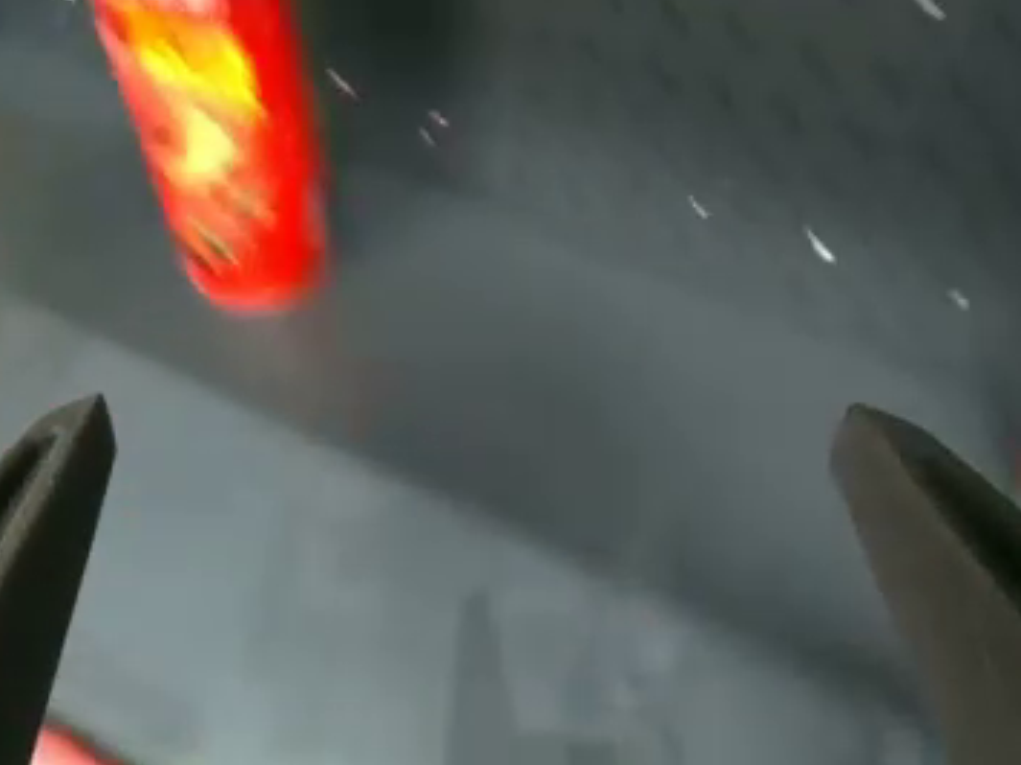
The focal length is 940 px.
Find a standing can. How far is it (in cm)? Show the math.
Pixel: (199, 116)
Edge pixels: (139, 134), (310, 94)
Span in pixels = sqrt((310 - 139)**2 + (134 - 94)**2) = 176 px
Physical span ~ 6.8 cm
Distance from the camera = focal length * physical span / span in pixels = 940 * 6.8 / 176 = 36.3 cm
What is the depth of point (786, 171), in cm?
38.0
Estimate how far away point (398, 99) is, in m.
0.446
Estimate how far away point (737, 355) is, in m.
0.427
